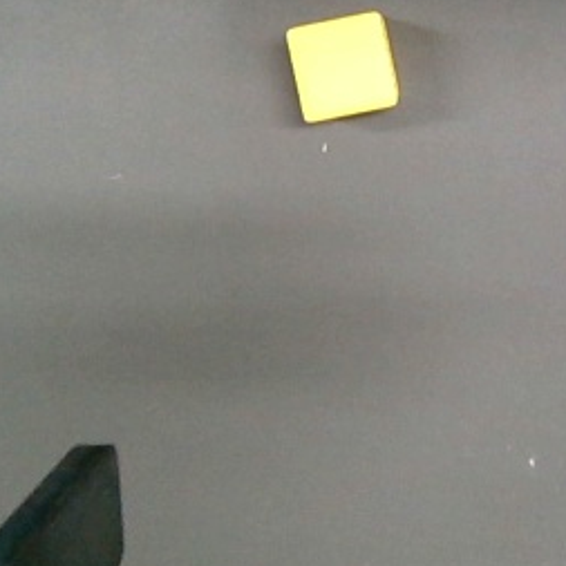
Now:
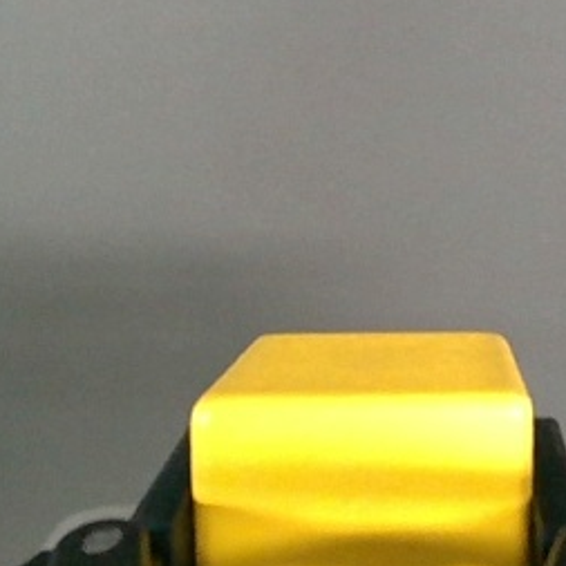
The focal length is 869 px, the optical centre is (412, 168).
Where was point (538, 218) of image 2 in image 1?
[460, 434]
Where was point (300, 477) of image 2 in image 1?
out of view
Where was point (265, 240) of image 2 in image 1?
[188, 448]
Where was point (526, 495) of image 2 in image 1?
moved
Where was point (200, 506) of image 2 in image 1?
moved
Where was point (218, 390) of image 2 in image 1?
moved
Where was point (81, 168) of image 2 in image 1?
[4, 372]
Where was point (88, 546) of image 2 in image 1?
on the gripper
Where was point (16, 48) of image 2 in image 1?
out of view
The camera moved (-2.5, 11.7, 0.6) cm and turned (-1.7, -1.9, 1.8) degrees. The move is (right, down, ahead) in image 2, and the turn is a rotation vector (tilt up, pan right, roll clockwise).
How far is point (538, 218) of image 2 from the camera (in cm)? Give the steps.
Match in image 1: (460, 434)
Lens distortion: small
With the camera's turn undone = (460, 434) rotated by (1.7, 1.9, -1.8) degrees = (496, 405)
Disparity in y = 405 - 218 = 187 px
Pixels from centre = 405 - 168 = 237 px
Depth = (focal length * move down - pixels from centre * move ahead) / disparity = (869 * 11.7 - 237 * 0.6) / 187 = (10167.3 - 142.2) / 187 = 10025.1 / 187 = 53.6 cm
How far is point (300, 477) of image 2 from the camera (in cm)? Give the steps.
Match in image 1: out of view, so can't triangulate
Depth by eye ~ 12.2 cm
